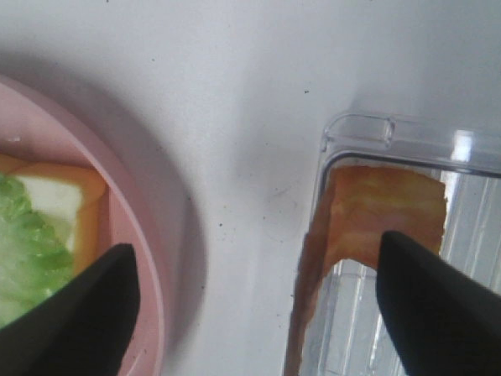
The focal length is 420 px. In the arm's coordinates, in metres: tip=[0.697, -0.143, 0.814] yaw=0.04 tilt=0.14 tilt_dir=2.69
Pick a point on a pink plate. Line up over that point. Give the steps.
Pink plate: pixel (25, 126)
Where the gripper would land: (267, 179)
Offset right in the picture ≈ -0.111 m
Offset up in the picture ≈ 0.020 m
Picture right, in the arm's axes = (cos(yaw), sin(yaw)) = (cos(0.04), sin(0.04)) = (0.999, 0.040)
Picture up, in the arm's axes = (-sin(yaw), cos(yaw)) = (-0.040, 0.999)
Move = offset right × picture right + offset up × picture up = -0.111 × (0.999, 0.040) + 0.020 × (-0.040, 0.999) = (-0.112, 0.016) m
New position = tip + move = (0.697, -0.143) + (-0.112, 0.016) = (0.585, -0.127) m
Length of the move = √((-0.112)² + 0.016²) = 0.113 m
Lined up already (within 0.02 m)? 0.113 ≥ 0.02, so no
